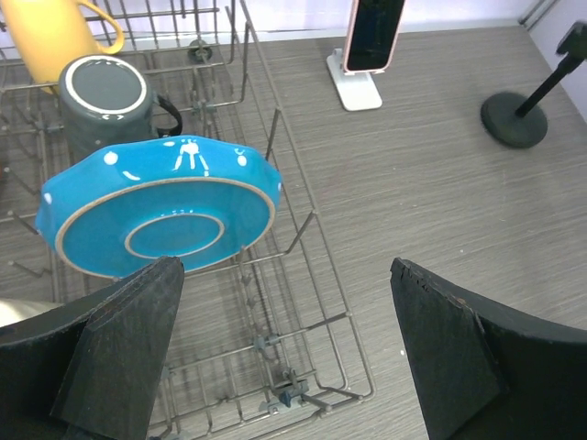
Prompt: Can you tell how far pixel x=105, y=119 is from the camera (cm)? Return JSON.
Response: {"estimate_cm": 33.5}

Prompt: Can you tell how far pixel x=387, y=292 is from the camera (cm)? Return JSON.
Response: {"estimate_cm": 46.5}

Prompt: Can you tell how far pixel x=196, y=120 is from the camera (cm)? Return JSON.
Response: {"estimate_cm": 50.0}

